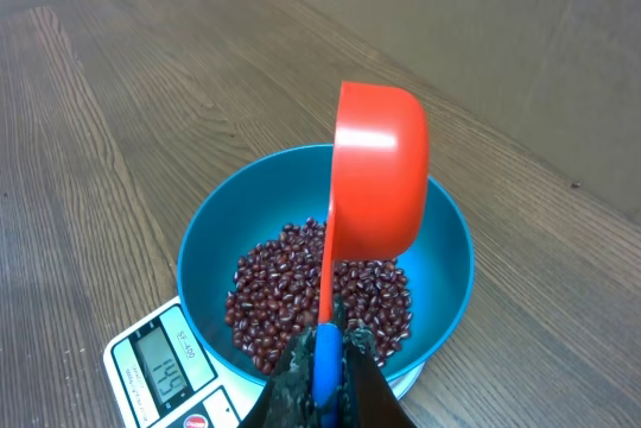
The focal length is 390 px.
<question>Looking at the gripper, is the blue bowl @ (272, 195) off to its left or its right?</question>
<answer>left</answer>
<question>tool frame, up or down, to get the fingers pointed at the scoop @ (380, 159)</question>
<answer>up</answer>
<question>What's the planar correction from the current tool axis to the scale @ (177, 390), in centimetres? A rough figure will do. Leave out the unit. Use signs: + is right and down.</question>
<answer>(-11, 14)</answer>
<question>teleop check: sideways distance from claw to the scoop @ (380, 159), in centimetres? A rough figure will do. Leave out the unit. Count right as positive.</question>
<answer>1</answer>
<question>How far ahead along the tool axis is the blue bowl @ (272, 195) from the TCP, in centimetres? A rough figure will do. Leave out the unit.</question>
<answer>19</answer>
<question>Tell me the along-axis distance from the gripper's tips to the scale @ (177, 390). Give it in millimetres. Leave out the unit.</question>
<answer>109</answer>
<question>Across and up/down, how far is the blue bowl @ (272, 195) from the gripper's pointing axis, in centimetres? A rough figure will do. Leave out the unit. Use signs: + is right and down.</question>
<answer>(-5, 4)</answer>
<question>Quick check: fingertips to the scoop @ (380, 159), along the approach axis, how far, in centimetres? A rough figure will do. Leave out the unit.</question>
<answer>3</answer>
